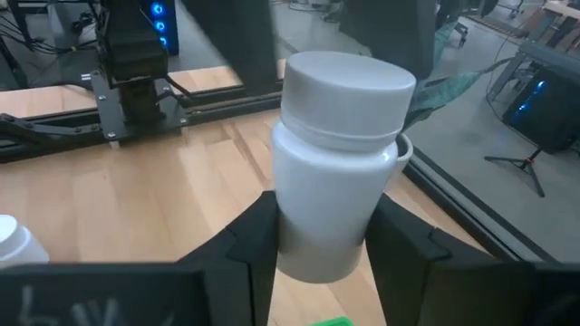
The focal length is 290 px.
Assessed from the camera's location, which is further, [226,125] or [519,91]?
[519,91]

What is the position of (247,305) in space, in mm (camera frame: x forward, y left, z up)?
(64, 9, -31)

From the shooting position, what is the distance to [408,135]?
2153 millimetres

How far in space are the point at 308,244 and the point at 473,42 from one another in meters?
4.725

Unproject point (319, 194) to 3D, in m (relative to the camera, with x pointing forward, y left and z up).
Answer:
(0.080, -0.008, -0.009)

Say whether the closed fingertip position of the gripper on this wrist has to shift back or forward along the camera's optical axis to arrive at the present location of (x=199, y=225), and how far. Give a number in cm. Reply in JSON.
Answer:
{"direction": "forward", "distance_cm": 27.1}

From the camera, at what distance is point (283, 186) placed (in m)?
0.086

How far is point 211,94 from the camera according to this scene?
56.0 centimetres

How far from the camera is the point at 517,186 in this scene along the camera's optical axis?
1.920 meters

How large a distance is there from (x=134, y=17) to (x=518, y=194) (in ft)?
7.477

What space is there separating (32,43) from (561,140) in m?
3.798

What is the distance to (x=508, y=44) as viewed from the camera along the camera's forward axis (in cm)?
387.5

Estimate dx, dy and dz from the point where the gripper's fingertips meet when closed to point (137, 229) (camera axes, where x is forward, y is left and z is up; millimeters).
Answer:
(253, 198, -65)

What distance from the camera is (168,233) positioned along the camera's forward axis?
365 millimetres

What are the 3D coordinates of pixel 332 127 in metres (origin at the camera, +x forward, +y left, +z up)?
(0.072, -0.011, 0.009)

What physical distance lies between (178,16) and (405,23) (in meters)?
3.430

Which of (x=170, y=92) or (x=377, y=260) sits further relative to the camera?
(x=170, y=92)

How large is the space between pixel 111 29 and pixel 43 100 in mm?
256

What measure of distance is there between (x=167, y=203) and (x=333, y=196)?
1.195 feet

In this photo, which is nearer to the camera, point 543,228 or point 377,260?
point 377,260

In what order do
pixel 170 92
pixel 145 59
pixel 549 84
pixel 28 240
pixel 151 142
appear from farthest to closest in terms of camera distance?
pixel 549 84, pixel 170 92, pixel 151 142, pixel 145 59, pixel 28 240

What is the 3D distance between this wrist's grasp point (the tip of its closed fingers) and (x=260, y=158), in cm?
38.2

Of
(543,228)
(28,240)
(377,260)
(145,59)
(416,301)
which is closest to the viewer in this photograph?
(416,301)

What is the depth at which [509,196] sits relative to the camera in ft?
6.026

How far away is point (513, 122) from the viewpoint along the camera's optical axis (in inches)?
96.96

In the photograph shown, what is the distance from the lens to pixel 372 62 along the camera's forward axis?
0.087 metres

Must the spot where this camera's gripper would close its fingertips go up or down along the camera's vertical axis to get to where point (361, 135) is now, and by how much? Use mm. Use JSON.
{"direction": "up", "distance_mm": 25}
